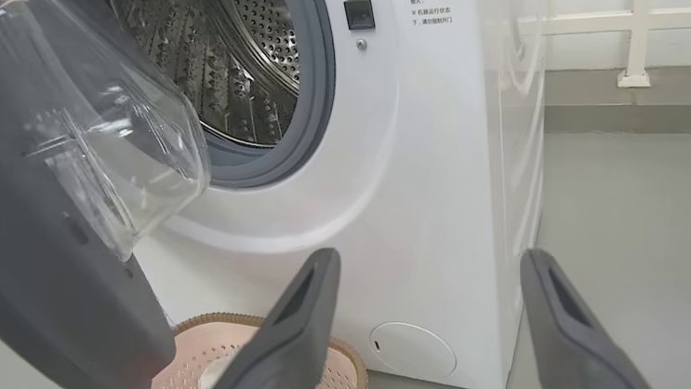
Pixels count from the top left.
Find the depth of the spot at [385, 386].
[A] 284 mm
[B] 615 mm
B
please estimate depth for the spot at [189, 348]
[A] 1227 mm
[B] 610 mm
B
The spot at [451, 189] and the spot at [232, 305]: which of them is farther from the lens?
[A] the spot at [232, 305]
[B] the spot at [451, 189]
A
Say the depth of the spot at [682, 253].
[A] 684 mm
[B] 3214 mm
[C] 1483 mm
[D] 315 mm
A
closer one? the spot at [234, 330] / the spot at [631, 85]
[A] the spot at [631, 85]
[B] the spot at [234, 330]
B
